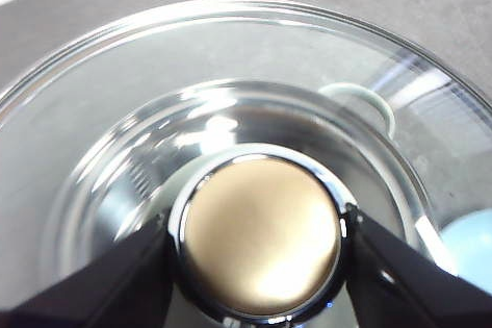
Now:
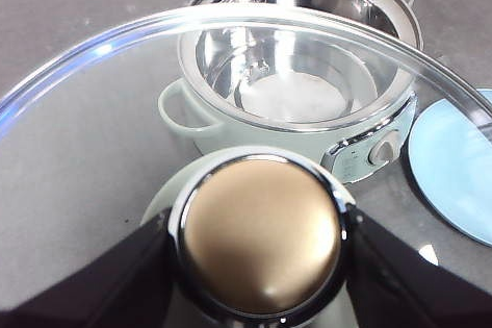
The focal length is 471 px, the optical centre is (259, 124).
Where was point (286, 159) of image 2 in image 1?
moved
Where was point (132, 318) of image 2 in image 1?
on the gripper
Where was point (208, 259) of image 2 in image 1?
moved
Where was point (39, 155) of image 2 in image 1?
out of view
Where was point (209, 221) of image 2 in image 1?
moved
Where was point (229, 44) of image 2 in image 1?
hidden
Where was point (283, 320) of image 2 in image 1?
moved
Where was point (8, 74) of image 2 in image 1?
out of view
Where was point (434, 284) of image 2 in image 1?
on the gripper
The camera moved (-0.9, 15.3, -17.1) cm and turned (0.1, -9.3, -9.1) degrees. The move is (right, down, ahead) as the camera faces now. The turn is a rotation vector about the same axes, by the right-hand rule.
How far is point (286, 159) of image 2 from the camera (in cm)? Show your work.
Match in image 1: it moved, so can't triangulate
Depth by eye ≈ 11.8 cm
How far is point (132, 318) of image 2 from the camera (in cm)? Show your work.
Match in image 1: it moves with the camera, so can't triangulate
Depth by eye ≈ 9.3 cm
